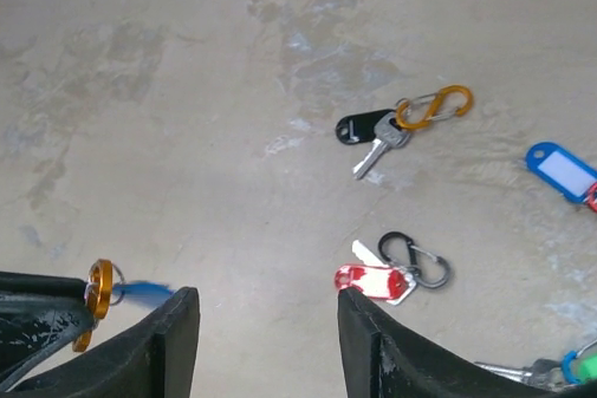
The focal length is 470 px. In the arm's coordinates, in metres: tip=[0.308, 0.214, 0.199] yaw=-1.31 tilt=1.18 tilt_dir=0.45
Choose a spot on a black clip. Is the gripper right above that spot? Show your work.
Black clip: pixel (411, 266)
Where the gripper would land: (385, 331)
Offset right in the picture ≈ 0.020 m
Offset up in the picture ≈ 0.041 m
Picture right, in the arm's axes = (cos(yaw), sin(yaw)) = (cos(-1.31), sin(-1.31)) = (0.258, -0.966)
Picture up, in the arm's axes = (-sin(yaw), cos(yaw)) = (0.966, 0.258)
Move = offset right × picture right + offset up × picture up = 0.020 × (0.258, -0.966) + 0.041 × (0.966, 0.258) = (0.045, -0.009) m
Target = tip + move = (0.308, 0.214) + (0.045, -0.009) = (0.353, 0.205) m
Distance to move = √(0.045² + (-0.009)²) = 0.046 m
Lined up (within 0.02 m)? 0.046 ≥ 0.02, so no
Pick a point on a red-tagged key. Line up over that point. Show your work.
Red-tagged key: pixel (390, 284)
Where the gripper would land: (385, 331)
Offset right in the picture ≈ 0.006 m
Offset up in the picture ≈ 0.030 m
Picture right, in the arm's axes = (cos(yaw), sin(yaw)) = (cos(-1.31), sin(-1.31)) = (0.258, -0.966)
Picture up, in the arm's axes = (-sin(yaw), cos(yaw)) = (0.966, 0.258)
Move = offset right × picture right + offset up × picture up = 0.006 × (0.258, -0.966) + 0.030 × (0.966, 0.258) = (0.031, 0.002) m
Target = tip + move = (0.308, 0.214) + (0.031, 0.002) = (0.339, 0.216) m
Distance to move = √(0.031² + 0.002²) = 0.031 m
Lined up already (within 0.02 m)? 0.031 ≥ 0.02, so no
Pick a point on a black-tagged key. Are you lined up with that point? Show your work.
Black-tagged key: pixel (354, 129)
Where the gripper would land: (385, 331)
Offset right in the picture ≈ -0.012 m
Offset up in the picture ≈ 0.147 m
Picture right, in the arm's axes = (cos(yaw), sin(yaw)) = (cos(-1.31), sin(-1.31)) = (0.258, -0.966)
Picture up, in the arm's axes = (-sin(yaw), cos(yaw)) = (0.966, 0.258)
Move = offset right × picture right + offset up × picture up = -0.012 × (0.258, -0.966) + 0.147 × (0.966, 0.258) = (0.139, 0.050) m
Target = tip + move = (0.308, 0.214) + (0.139, 0.050) = (0.447, 0.264) m
Distance to move = √(0.139² + 0.050²) = 0.148 m
Lined up (within 0.02 m)? 0.148 ≥ 0.02, so no
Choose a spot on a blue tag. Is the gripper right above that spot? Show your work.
Blue tag: pixel (559, 168)
Where the gripper would land: (385, 331)
Offset right in the picture ≈ 0.114 m
Offset up in the picture ≈ 0.094 m
Picture right, in the arm's axes = (cos(yaw), sin(yaw)) = (cos(-1.31), sin(-1.31)) = (0.258, -0.966)
Picture up, in the arm's axes = (-sin(yaw), cos(yaw)) = (0.966, 0.258)
Move = offset right × picture right + offset up × picture up = 0.114 × (0.258, -0.966) + 0.094 × (0.966, 0.258) = (0.120, -0.086) m
Target = tip + move = (0.308, 0.214) + (0.120, -0.086) = (0.428, 0.128) m
Distance to move = √(0.120² + (-0.086)²) = 0.148 m
Lined up (within 0.02 m)? 0.148 ≥ 0.02, so no
